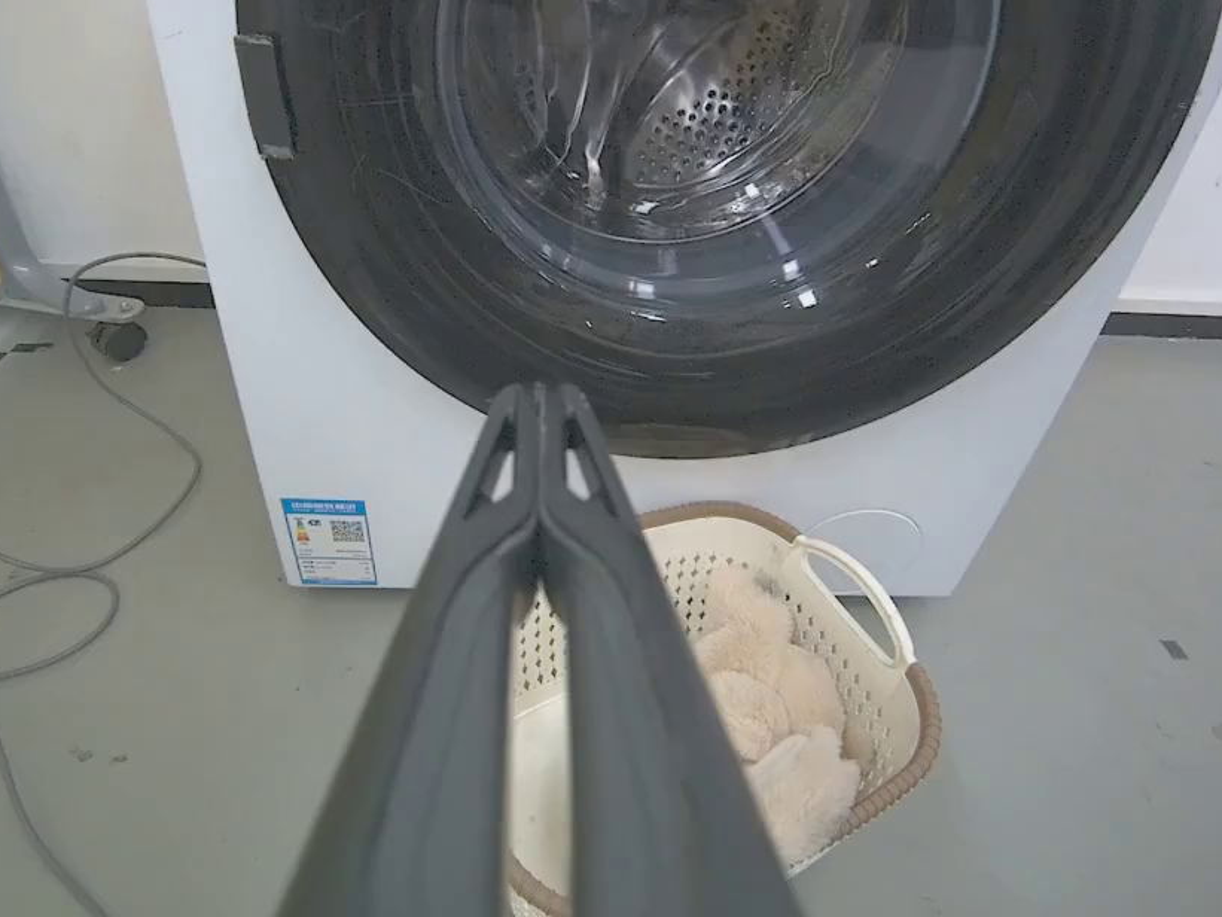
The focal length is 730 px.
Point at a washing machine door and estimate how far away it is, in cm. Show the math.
Location: (352, 218)
Opposite edges: (259, 151), (1167, 151)
Size in the image = 1167 - 259 = 908 px
True size ≈ 49.3 cm
Depth = focal length * true size / size in the image = 730 * 49.3 / 908 = 39.6 cm
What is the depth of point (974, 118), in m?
0.414
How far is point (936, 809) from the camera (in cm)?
54.8
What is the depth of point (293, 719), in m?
0.593
